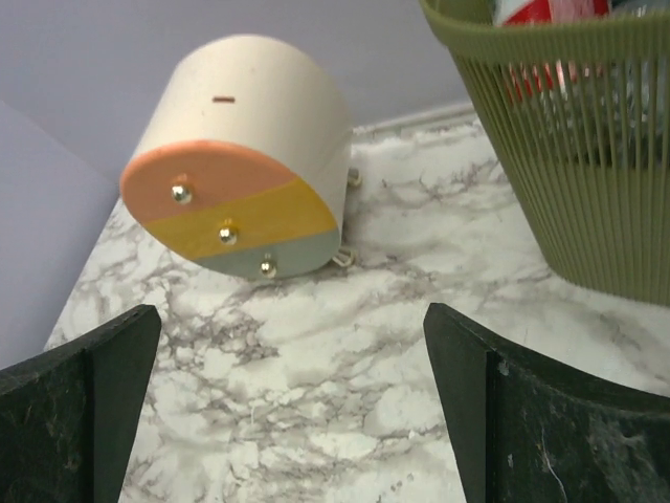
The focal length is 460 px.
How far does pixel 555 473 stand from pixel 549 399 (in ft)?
0.04

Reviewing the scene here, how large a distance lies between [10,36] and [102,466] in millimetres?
823

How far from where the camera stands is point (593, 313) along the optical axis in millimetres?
410

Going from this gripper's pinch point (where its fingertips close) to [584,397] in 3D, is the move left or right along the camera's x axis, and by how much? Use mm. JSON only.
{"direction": "right", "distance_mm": 54}

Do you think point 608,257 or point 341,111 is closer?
point 608,257

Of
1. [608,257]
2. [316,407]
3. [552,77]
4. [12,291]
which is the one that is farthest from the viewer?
[12,291]

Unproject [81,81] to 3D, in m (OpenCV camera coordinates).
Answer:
(-0.425, -0.285, 0.732)

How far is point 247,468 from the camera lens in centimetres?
49.0

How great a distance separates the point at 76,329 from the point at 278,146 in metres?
0.61

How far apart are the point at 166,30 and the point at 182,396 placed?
0.50 metres

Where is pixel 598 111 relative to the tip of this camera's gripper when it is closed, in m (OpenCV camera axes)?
(0.141, -0.086, 0.074)

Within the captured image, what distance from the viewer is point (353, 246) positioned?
580 mm

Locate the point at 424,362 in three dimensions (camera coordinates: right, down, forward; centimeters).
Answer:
(8.9, 11.1, 46.0)

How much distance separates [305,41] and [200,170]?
268 mm

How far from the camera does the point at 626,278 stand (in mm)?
374

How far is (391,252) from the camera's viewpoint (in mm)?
547

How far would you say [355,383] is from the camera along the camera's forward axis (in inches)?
19.00

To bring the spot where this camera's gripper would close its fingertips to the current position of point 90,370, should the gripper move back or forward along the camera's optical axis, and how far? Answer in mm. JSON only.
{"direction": "back", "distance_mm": 49}

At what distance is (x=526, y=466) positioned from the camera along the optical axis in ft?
0.27

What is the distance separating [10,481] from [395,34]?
57.8cm

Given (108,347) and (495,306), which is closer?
(108,347)

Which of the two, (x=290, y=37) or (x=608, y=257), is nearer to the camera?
(x=608, y=257)

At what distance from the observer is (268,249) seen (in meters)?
0.53

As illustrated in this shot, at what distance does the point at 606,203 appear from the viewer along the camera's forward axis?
292 millimetres

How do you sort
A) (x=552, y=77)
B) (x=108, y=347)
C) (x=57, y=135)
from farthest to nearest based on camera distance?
(x=57, y=135), (x=552, y=77), (x=108, y=347)

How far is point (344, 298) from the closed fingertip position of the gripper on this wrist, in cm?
40.0

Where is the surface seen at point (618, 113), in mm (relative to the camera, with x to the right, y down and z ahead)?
(137, -67, 225)
